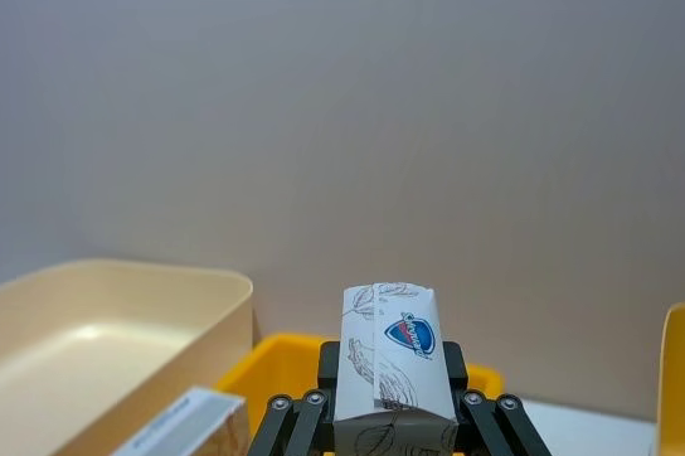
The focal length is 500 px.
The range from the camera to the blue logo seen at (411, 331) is 16 centimeters.
